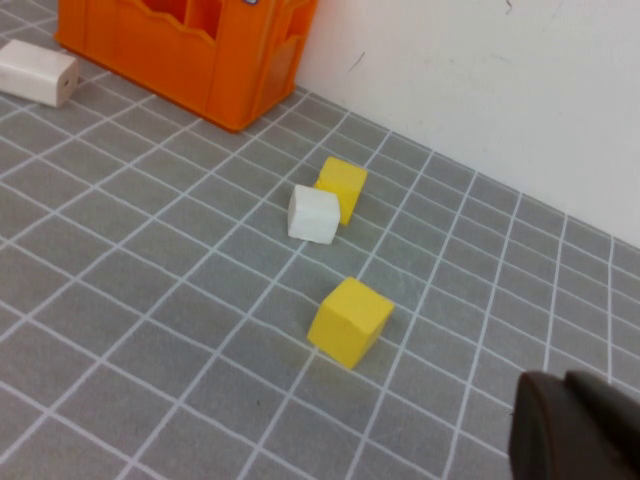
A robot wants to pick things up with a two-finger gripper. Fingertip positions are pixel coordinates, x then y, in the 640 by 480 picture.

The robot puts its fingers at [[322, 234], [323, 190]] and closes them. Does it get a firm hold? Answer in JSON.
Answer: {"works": false, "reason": "too_narrow"}

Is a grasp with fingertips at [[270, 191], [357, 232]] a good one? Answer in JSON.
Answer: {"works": true}

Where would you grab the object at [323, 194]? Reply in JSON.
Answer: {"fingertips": [[291, 193], [356, 229]]}

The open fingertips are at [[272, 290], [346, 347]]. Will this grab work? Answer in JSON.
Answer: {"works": false, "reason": "finger_hits_object"}

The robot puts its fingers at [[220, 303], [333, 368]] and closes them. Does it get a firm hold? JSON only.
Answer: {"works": false, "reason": "slips"}

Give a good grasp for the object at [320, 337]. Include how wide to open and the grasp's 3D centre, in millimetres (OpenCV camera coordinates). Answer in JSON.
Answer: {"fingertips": [[309, 306], [383, 358]], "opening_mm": 57, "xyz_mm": [17, 50, 386]}

